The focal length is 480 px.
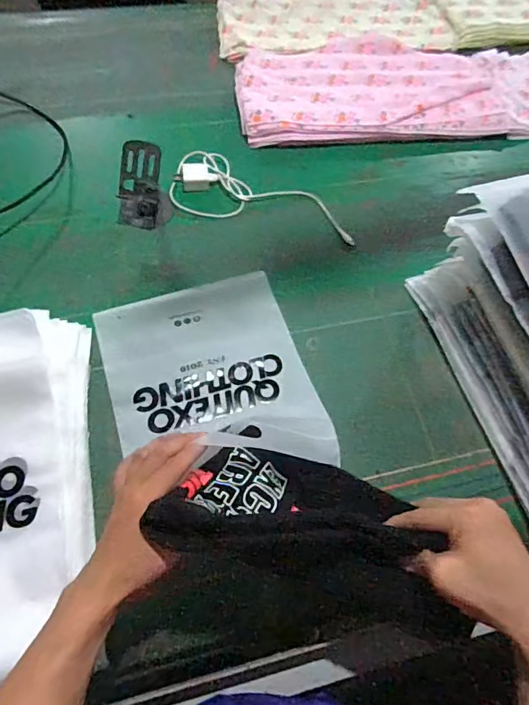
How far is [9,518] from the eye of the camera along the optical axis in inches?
20.09

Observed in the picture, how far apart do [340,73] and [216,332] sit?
1.919 feet

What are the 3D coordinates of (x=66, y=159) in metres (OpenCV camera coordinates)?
(-0.331, -0.322, 0.806)

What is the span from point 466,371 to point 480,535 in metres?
0.324

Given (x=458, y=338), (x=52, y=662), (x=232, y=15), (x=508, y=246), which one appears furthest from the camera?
(x=232, y=15)

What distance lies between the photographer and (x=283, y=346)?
2.171ft

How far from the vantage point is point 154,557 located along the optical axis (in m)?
0.411

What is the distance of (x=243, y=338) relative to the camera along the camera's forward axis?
0.666m

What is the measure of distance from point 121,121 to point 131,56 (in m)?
0.206

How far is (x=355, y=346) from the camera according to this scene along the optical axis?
2.287ft

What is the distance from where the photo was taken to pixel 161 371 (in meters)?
0.634

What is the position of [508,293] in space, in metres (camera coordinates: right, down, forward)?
(0.265, -0.064, 0.524)

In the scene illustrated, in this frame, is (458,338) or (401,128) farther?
(401,128)

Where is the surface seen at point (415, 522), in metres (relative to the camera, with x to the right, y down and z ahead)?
(0.125, 0.140, 0.399)

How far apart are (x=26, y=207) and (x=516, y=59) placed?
1002mm

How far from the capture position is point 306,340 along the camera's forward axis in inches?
26.71

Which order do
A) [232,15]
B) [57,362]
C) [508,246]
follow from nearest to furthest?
[508,246] → [57,362] → [232,15]

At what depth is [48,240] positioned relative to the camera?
717 mm

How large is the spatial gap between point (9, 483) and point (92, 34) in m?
0.946

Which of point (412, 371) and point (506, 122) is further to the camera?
point (506, 122)

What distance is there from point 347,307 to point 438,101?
471mm

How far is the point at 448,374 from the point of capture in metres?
0.661

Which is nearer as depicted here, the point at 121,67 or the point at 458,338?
the point at 458,338
